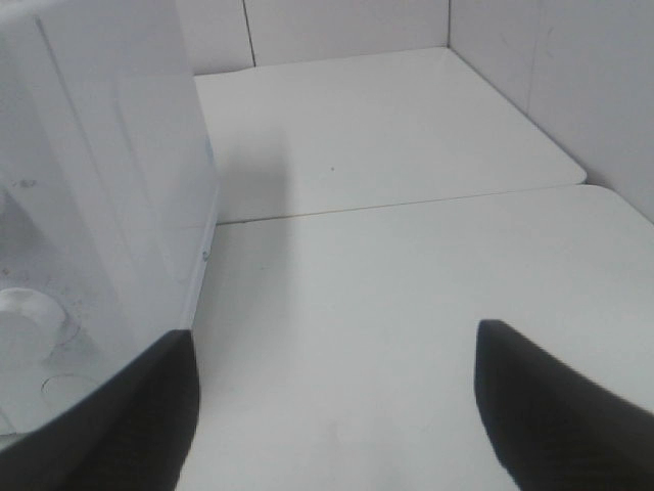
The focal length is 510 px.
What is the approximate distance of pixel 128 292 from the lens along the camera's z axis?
0.953 ft

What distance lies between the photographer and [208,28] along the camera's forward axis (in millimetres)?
874

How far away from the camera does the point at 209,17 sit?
86.6 centimetres

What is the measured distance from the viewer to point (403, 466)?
28.4 cm

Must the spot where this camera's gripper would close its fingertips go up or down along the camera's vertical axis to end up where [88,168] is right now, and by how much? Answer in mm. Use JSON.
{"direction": "up", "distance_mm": 60}

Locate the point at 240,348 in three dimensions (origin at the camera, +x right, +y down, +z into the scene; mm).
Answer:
(-62, 87, 367)

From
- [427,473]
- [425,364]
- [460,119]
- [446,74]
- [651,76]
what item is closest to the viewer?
[427,473]

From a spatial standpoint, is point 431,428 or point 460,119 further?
point 460,119

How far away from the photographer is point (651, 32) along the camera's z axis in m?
0.419

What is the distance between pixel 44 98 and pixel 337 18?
0.753 m

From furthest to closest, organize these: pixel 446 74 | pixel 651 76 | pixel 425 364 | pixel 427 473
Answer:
pixel 446 74, pixel 651 76, pixel 425 364, pixel 427 473

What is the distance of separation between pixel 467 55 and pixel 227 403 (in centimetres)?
71.6

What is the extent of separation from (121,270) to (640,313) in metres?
0.339

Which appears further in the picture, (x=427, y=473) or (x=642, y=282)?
(x=642, y=282)

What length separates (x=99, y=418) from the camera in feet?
0.254

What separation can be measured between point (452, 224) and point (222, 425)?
263 millimetres

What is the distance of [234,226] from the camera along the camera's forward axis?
1.619 ft

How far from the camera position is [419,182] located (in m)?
0.529

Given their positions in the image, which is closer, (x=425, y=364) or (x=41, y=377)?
(x=41, y=377)

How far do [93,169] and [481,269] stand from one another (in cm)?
29.2

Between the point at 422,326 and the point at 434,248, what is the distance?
3.51 inches

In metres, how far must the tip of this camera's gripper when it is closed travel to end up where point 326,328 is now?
0.261

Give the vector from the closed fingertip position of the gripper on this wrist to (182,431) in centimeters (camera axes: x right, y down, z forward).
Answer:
(-3.3, 1.6, -0.2)

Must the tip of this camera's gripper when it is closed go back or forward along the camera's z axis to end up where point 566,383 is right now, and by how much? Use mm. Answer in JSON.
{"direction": "back", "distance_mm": 27}

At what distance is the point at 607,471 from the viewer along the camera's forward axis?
0.070m

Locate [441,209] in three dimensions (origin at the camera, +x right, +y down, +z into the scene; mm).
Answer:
(109, -17, 485)

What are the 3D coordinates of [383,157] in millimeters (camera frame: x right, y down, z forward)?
(65, -80, 582)
